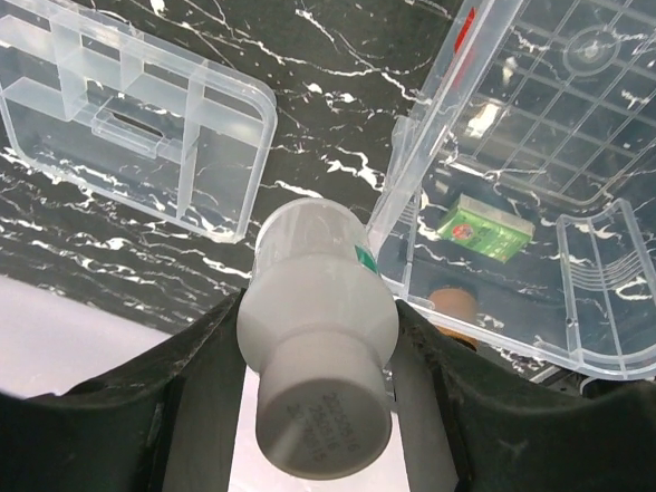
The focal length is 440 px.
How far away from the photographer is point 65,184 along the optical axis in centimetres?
41.7

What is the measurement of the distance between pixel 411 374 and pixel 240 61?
9.71 inches

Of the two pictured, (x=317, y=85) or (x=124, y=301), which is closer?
(x=317, y=85)

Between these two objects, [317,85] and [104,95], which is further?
[104,95]

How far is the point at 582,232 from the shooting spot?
1.045ft

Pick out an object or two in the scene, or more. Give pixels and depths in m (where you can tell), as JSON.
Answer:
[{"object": "white plastic bottle", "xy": [316, 329], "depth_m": 0.103}, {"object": "clear divided tray", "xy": [133, 118]}, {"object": "green packet", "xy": [483, 221], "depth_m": 0.310}, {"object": "deep clear box", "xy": [556, 162]}]

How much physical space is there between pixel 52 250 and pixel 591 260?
560mm

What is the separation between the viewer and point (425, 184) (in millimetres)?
320

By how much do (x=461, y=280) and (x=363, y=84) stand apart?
7.85 inches

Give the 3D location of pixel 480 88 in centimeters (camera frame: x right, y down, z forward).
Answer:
(9.0, -9.3, 25.8)

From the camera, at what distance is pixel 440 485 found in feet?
0.25

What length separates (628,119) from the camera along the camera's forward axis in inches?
9.91

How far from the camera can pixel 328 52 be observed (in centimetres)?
26.4

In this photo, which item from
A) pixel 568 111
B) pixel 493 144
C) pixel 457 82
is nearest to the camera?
pixel 457 82

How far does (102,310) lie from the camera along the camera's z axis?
0.60 m

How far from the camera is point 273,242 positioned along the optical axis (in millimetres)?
140

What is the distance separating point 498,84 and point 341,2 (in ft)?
0.33

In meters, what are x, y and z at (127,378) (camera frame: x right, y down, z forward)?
(-0.034, 0.023, 0.074)
